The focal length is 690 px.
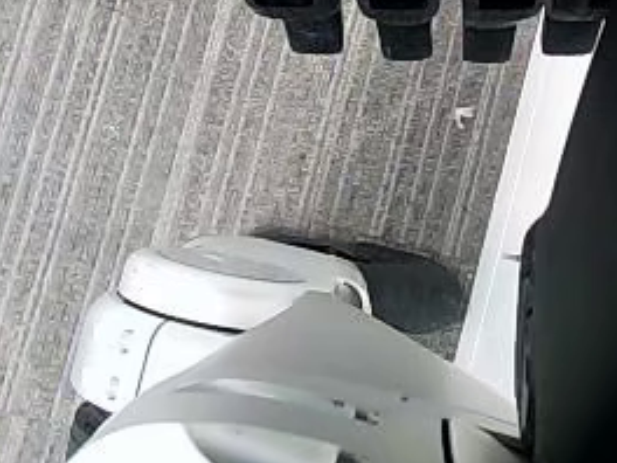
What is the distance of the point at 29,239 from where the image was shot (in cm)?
64.3

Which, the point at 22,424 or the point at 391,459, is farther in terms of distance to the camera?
the point at 22,424

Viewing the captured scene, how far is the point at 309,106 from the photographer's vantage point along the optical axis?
2.010 ft

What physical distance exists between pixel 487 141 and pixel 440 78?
6.9 centimetres

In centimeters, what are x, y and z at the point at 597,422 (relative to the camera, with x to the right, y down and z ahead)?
(3.2, 2.1, 7.6)

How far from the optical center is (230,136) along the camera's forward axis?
62.2 cm

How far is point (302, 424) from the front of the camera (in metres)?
0.13

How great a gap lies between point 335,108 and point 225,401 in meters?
0.49

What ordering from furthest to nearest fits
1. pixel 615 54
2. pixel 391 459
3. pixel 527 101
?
pixel 527 101, pixel 391 459, pixel 615 54

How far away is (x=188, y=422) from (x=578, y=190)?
0.288ft

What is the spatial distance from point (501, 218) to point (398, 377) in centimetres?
42.7

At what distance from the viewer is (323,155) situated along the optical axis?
612 mm

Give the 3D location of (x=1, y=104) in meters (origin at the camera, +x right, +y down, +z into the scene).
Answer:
(-0.254, -0.110, 0.643)

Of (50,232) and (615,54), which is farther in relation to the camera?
(50,232)

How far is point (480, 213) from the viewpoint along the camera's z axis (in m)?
0.60

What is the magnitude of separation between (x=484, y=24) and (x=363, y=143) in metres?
0.47

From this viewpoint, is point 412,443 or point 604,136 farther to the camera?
point 412,443

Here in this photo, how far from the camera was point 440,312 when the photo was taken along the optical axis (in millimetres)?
602

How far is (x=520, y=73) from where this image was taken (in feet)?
1.93

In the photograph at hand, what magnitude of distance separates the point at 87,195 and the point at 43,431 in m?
0.20

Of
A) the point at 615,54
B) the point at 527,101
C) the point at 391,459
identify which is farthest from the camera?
the point at 527,101

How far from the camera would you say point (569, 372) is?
0.261ft

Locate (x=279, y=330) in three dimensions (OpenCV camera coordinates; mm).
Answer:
(-7, 25, 190)
